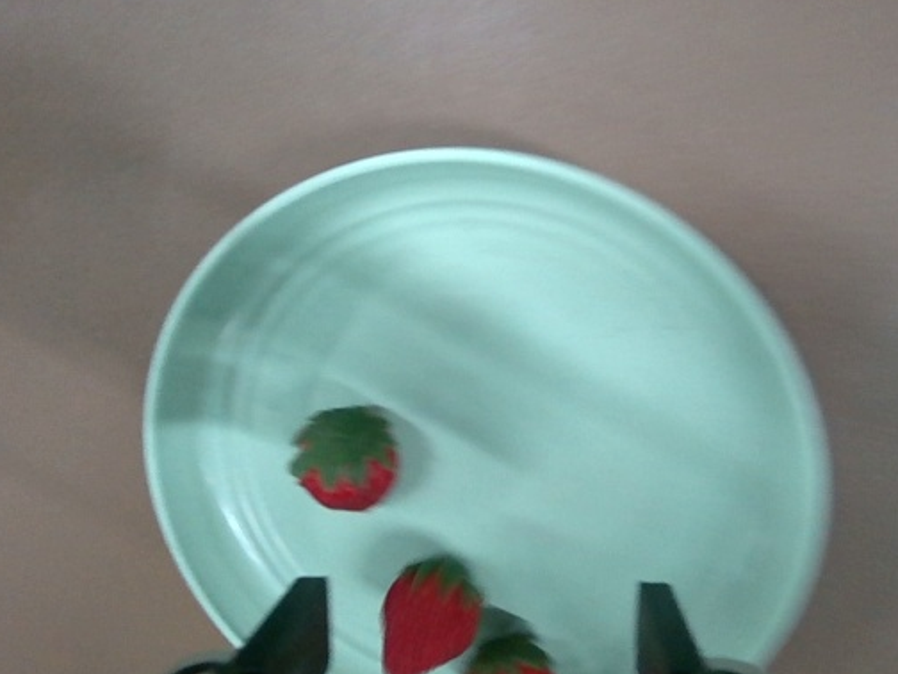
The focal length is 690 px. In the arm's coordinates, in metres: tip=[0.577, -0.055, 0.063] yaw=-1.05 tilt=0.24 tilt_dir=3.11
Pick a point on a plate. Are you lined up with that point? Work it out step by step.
Plate: at (699, 311)
Going straight down, the gripper lands at: (518, 510)
Offset right in the image ≈ 0.053 m
Offset up in the image ≈ 0.068 m
Image right, in the arm's axes = (cos(yaw), sin(yaw)) = (cos(-1.05), sin(-1.05)) = (0.498, -0.867)
Image up, in the arm's axes = (-sin(yaw), cos(yaw)) = (0.867, 0.498)
Move = offset right × image right + offset up × image up = 0.053 × (0.498, -0.867) + 0.068 × (0.867, 0.498) = (0.085, -0.012) m
Target = tip + move = (0.577, -0.055) + (0.085, -0.012) = (0.662, -0.067) m
Distance to move = √(0.085² + (-0.012)²) = 0.086 m
Lined up (within 0.02 m)? 0.086 ≥ 0.02, so no
